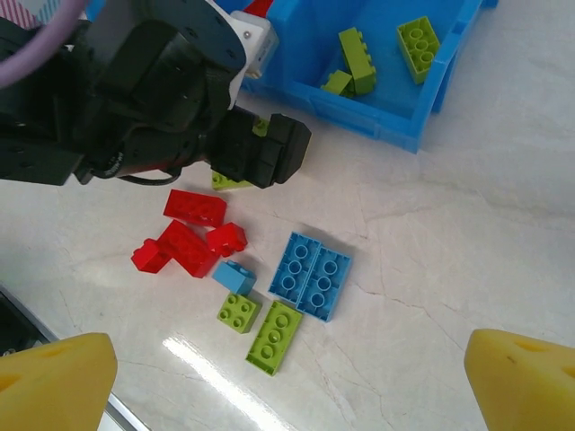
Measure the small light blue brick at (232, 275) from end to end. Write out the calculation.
Actual size ≈ 3.9 cm
Edge pixels: (218, 267), (251, 288)
Apparent size = √((251 - 218)² + (288 - 267)²) = 39 px
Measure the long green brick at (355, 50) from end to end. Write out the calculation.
Actual size ≈ 7.1 cm
Edge pixels: (349, 28), (368, 92)
Apparent size = √((368 - 349)² + (92 - 28)²) = 67 px
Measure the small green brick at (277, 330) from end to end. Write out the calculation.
Actual size ≈ 6.3 cm
Edge pixels: (259, 367), (289, 307)
Apparent size = √((289 - 259)² + (367 - 307)²) = 67 px
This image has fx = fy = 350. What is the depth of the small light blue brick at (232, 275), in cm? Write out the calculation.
Distance from the camera = focal length × actual size / apparent size = 350 × 3.9 / 39 = 35.0 cm
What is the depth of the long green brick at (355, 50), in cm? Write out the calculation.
Distance from the camera = focal length × actual size / apparent size = 350 × 7.1 / 67 = 37.1 cm
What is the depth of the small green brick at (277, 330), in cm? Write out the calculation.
Distance from the camera = focal length × actual size / apparent size = 350 × 6.3 / 67 = 32.9 cm
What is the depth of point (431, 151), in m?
0.35
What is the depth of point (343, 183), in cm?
37.1
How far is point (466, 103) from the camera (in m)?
0.36
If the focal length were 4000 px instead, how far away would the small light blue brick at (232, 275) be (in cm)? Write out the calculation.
Distance from the camera = focal length × actual size / apparent size = 4000 × 3.9 / 39 = 400.0 cm
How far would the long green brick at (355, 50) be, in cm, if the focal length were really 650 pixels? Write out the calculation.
Distance from the camera = focal length × actual size / apparent size = 650 × 7.1 / 67 = 68.9 cm
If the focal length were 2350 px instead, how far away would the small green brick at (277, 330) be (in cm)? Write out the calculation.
Distance from the camera = focal length × actual size / apparent size = 2350 × 6.3 / 67 = 221.0 cm
